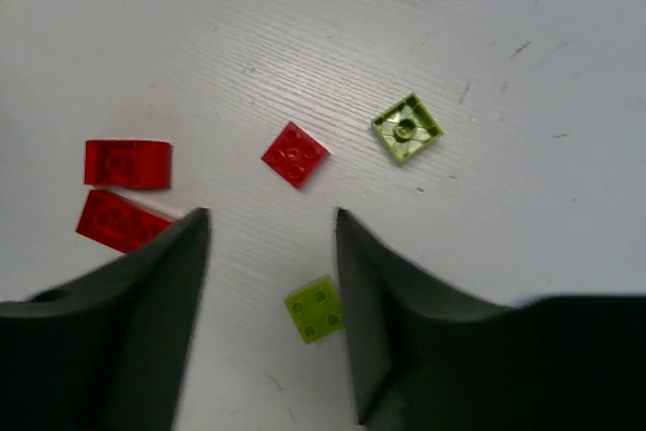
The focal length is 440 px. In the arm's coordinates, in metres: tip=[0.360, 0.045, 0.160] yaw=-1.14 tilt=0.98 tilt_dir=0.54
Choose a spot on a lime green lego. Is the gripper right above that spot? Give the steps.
Lime green lego: pixel (315, 303)
Spot straight below the gripper: (317, 213)
Gap right in the picture ≈ 0.001 m
Gap up in the picture ≈ -0.056 m
Picture right, in the arm's axes = (cos(yaw), sin(yaw)) = (cos(-1.14), sin(-1.14)) = (0.418, -0.909)
Picture up, in the arm's axes = (-sin(yaw), cos(yaw)) = (0.909, 0.418)
Move = gap right × picture right + gap up × picture up = 0.001 × (0.418, -0.909) + (-0.056) × (0.909, 0.418) = (-0.050, -0.024) m
Goal = tip + move = (0.360, 0.045) + (-0.050, -0.024) = (0.310, 0.021) m
Length of the move = √((-0.050)² + (-0.024)²) = 0.055 m
Lined up (within 0.02 m)? 0.055 ≥ 0.02, so no
